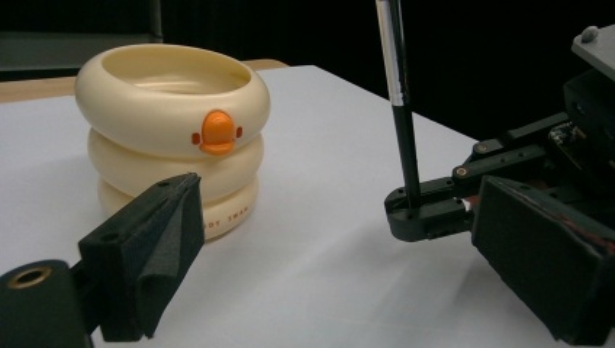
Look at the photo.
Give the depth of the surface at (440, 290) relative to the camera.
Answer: The surface at (440, 290) lies at roughly 0.214 metres from the camera.
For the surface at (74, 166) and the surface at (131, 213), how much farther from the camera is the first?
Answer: In this image, the surface at (74, 166) is behind the surface at (131, 213) by roughly 0.169 metres.
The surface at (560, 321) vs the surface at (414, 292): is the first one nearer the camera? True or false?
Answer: True.
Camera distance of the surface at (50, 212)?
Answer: The depth of the surface at (50, 212) is 0.200 metres.
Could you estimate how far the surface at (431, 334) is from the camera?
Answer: The camera is separated from the surface at (431, 334) by 0.186 metres.
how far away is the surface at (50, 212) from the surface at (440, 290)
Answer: Between the surface at (440, 290) and the surface at (50, 212), the distance is 0.262 metres.
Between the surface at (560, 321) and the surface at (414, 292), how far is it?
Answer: The Euclidean distance from the surface at (414, 292) to the surface at (560, 321) measures 0.152 metres.
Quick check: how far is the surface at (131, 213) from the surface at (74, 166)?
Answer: A string stretched from the surface at (131, 213) to the surface at (74, 166) would measure 0.219 metres.
